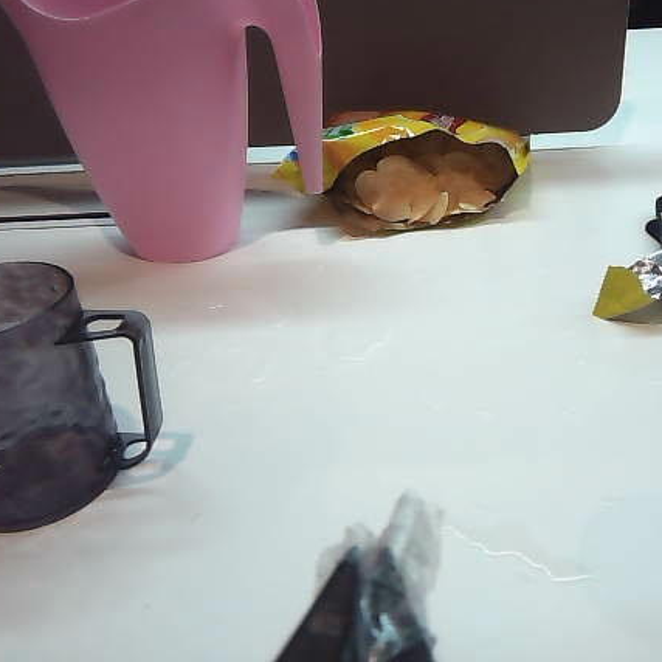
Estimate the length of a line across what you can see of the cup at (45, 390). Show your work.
True span ≈ 11.6 cm
Edges: (45, 264), (45, 523)
Span in the image = 523 − 264 = 259 px
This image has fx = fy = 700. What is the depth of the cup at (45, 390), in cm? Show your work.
Depth = focal length × true span / span in the image = 700 × 11.6 / 259 = 31.4 cm
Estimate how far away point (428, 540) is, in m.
0.299
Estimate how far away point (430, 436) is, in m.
0.358
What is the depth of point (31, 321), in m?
0.285
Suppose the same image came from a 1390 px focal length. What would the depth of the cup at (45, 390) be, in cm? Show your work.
Depth = focal length × true span / span in the image = 1390 × 11.6 / 259 = 62.3 cm
